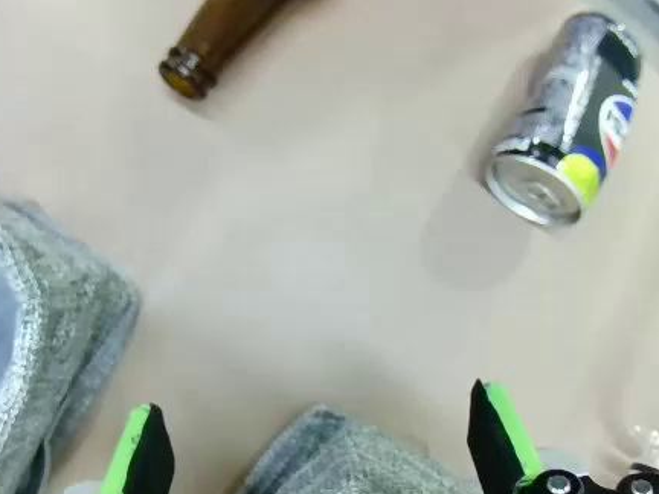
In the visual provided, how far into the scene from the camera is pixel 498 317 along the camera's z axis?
0.883 feet

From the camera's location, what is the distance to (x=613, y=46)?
0.253m

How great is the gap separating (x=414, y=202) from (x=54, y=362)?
18.2 cm

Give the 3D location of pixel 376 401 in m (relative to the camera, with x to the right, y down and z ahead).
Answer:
(0.022, 0.072, 0.252)

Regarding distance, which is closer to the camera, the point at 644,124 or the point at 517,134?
the point at 517,134

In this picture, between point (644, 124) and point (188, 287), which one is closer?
point (188, 287)

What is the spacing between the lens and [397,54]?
0.922 ft

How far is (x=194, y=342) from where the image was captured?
0.241 m

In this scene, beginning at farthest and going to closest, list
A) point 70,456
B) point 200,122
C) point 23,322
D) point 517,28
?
1. point 517,28
2. point 200,122
3. point 70,456
4. point 23,322

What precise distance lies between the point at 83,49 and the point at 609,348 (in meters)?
0.322

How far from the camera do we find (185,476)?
9.07 inches

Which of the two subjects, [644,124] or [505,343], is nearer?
[505,343]

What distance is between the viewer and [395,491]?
0.151m

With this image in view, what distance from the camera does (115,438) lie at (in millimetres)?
226

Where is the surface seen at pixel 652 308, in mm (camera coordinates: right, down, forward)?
(191, 34, 289)

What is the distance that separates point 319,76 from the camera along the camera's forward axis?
27.1 centimetres

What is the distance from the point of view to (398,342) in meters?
0.258

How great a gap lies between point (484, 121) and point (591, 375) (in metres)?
0.149

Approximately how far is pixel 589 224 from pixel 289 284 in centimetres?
17.0

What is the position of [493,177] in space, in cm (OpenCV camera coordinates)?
(8.3, -3.5, 27.1)

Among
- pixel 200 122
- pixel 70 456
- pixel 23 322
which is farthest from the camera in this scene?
pixel 200 122

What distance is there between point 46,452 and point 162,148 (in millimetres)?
146

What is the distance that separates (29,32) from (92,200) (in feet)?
0.340
